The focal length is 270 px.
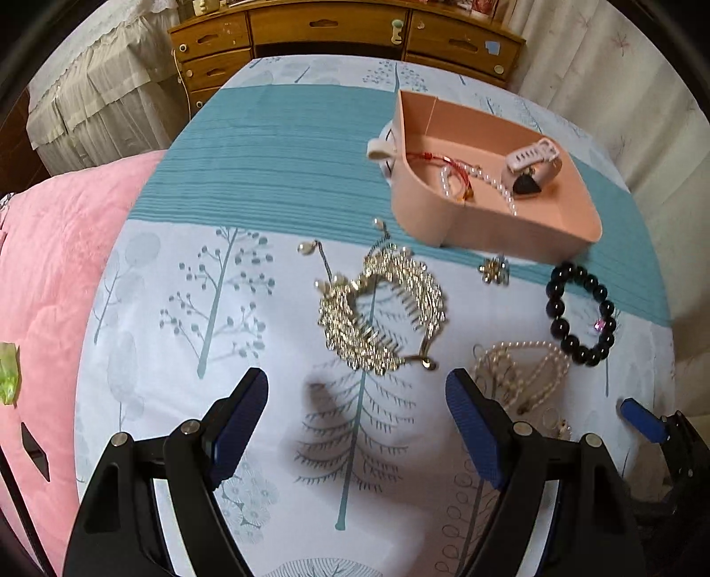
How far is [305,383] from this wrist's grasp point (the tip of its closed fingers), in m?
0.034

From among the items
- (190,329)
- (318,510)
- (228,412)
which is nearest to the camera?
(228,412)

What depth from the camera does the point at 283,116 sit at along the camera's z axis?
227 mm

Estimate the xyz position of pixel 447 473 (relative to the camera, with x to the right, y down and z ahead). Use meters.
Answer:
(0.056, 0.102, 0.131)

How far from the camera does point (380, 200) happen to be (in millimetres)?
191

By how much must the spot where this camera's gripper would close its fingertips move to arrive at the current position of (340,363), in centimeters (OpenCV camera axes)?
(-0.7, 0.1, 2.1)

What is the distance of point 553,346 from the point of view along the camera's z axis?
157mm

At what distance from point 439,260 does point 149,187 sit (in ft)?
0.889

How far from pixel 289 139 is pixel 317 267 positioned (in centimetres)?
13.8

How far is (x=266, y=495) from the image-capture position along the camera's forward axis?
12.4cm

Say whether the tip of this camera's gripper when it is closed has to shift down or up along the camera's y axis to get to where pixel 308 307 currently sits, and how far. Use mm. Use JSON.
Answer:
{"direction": "up", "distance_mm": 31}

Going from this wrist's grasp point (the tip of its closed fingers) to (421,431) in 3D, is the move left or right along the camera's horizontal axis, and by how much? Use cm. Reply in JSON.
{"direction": "right", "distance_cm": 3.9}

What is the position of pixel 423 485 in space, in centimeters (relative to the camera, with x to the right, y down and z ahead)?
(4.1, 10.7, 12.9)

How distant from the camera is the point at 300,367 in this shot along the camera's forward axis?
15.0 centimetres

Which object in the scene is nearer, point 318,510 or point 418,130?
point 318,510

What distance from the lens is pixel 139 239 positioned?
0.176 m

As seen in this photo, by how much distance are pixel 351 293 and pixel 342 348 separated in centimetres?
3.3

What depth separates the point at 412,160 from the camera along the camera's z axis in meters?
0.201

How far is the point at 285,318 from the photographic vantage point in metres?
0.159

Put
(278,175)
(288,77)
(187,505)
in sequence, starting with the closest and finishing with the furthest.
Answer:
1. (187,505)
2. (278,175)
3. (288,77)

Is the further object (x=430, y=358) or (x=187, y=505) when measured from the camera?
(x=430, y=358)

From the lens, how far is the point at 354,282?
0.167 metres

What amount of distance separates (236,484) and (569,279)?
0.283 metres

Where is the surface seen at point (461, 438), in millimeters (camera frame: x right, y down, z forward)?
(64, 82, 138)

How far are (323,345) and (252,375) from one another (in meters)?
0.056

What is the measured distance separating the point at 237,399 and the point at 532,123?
44.7cm

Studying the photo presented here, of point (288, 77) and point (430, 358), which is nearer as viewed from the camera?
point (430, 358)
